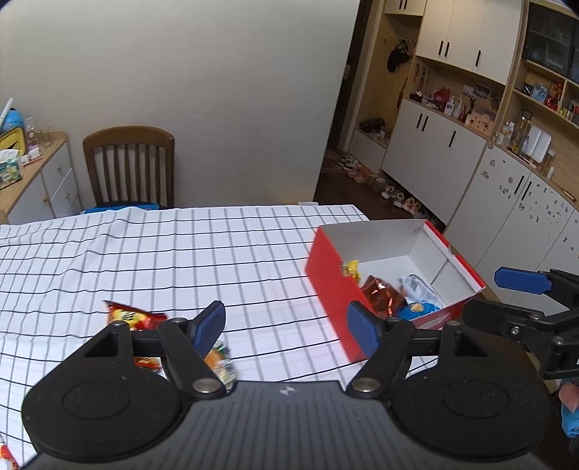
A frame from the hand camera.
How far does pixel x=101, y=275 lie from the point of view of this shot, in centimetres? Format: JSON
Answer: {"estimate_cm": 41.1}
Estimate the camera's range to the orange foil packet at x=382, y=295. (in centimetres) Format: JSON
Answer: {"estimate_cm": 43.5}
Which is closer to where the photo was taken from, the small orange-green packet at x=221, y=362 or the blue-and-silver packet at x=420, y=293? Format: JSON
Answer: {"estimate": "small orange-green packet"}
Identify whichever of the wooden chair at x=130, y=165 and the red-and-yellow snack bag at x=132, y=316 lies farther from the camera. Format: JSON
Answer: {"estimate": "wooden chair"}
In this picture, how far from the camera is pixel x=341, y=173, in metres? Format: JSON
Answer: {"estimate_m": 2.807}
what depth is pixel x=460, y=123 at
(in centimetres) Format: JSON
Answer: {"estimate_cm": 170.7}
